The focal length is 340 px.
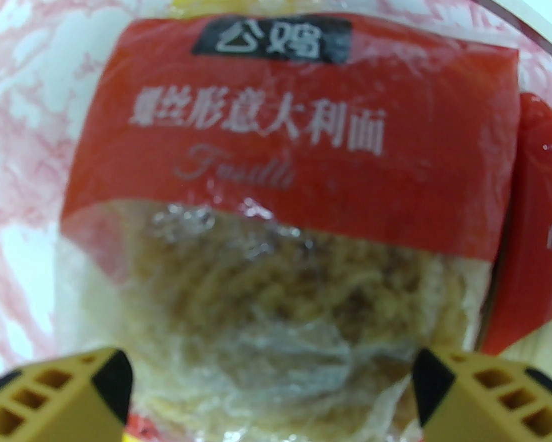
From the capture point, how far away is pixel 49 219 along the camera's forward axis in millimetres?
176

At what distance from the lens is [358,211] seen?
0.08 metres

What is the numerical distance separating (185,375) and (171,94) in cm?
8.7

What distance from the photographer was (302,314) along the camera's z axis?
0.09m

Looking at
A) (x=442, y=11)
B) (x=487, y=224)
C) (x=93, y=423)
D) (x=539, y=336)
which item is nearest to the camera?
(x=93, y=423)

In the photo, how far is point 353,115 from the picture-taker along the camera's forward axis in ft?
0.27

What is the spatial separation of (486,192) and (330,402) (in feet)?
0.26

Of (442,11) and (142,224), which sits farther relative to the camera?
(442,11)

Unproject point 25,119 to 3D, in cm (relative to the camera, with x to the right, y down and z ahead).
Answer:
(-17.3, -6.9, 17.1)

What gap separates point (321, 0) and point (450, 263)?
0.581 feet

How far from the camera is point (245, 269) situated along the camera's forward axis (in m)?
0.09

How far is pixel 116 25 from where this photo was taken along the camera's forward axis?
0.17m

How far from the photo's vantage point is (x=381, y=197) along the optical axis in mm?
82

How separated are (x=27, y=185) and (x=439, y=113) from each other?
231mm

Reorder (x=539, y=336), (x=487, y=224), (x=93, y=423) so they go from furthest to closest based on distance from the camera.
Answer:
(x=539, y=336)
(x=487, y=224)
(x=93, y=423)

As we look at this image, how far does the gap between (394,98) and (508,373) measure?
0.08 metres

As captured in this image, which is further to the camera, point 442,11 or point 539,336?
point 442,11

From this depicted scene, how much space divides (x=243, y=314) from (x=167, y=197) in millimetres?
38

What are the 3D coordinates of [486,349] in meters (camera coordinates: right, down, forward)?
(0.095, 0.058, 0.118)

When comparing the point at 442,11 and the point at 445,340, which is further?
the point at 442,11

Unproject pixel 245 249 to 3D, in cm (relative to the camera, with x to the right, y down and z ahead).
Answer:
(-0.8, 0.7, 8.7)

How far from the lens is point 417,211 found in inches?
3.27

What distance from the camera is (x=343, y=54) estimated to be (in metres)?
0.09
